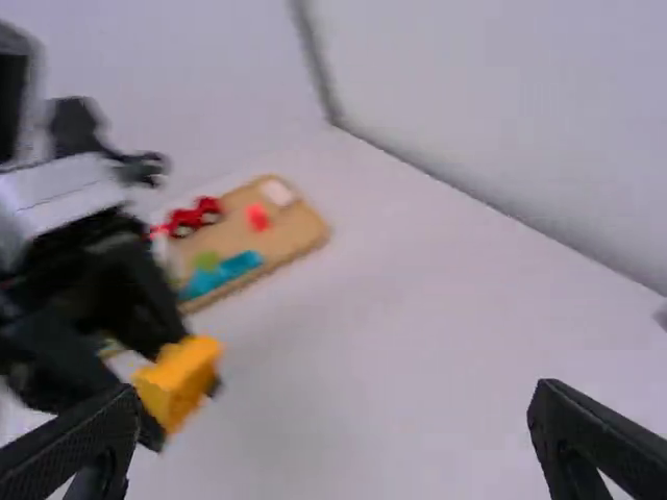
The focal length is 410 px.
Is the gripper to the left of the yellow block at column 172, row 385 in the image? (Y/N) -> N
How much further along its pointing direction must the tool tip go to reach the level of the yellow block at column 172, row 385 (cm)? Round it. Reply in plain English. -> In the gripper's forward direction, the gap from the tips to the yellow block at column 172, row 385 measures 6 centimetres.
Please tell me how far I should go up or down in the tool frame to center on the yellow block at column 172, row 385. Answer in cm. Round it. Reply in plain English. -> The TCP, moving up or down in the gripper's own frame to center on the yellow block at column 172, row 385, needs to go 5 centimetres down.
